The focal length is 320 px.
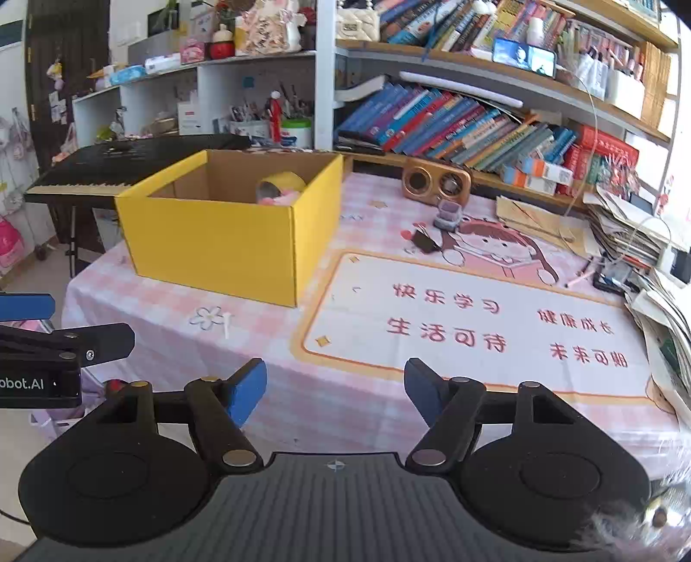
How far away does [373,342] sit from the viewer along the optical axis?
313 mm

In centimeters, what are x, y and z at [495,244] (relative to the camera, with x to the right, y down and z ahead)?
(27.2, -7.1, 49.1)

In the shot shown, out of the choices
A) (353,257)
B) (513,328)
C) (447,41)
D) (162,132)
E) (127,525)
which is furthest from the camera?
(162,132)

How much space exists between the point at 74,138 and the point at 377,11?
175.2 cm

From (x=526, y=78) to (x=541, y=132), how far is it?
162 millimetres

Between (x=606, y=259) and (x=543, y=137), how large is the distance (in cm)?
35.0

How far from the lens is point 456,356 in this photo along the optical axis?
30.0 centimetres

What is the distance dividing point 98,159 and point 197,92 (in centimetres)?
39.9

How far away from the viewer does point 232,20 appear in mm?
641

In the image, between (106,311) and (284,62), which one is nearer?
(106,311)

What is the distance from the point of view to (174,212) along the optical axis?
305 millimetres

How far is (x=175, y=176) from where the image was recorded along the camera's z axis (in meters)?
0.413

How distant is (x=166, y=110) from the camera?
1070mm

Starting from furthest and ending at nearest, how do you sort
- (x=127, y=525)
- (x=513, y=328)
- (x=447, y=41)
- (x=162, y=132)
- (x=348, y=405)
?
(x=162, y=132) → (x=447, y=41) → (x=513, y=328) → (x=348, y=405) → (x=127, y=525)

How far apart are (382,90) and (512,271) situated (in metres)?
0.557

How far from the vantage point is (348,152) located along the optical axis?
29.64 inches

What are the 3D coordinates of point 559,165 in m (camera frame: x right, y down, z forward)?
(0.579, -0.311, 0.633)

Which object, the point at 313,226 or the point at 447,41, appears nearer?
the point at 313,226

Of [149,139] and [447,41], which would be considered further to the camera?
[149,139]

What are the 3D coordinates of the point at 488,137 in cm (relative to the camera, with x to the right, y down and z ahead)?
(38.6, -37.2, 67.6)

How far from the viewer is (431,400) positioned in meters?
0.098

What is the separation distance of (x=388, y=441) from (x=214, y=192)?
468 mm

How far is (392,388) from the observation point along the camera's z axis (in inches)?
10.65
